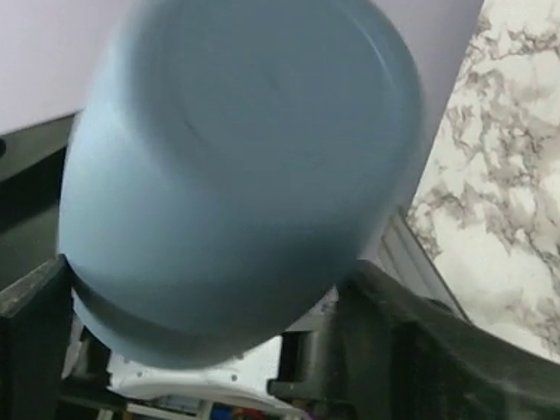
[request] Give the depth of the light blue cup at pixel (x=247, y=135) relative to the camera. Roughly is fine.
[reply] Depth: 4 inches.
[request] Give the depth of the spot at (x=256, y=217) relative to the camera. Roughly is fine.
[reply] Depth: 4 inches.
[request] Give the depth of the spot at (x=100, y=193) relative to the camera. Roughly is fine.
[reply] Depth: 4 inches.
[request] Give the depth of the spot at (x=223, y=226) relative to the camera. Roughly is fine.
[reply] Depth: 4 inches.
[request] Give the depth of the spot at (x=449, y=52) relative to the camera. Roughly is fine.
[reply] Depth: 26 inches.
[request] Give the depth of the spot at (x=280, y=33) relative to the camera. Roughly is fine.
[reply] Depth: 4 inches.
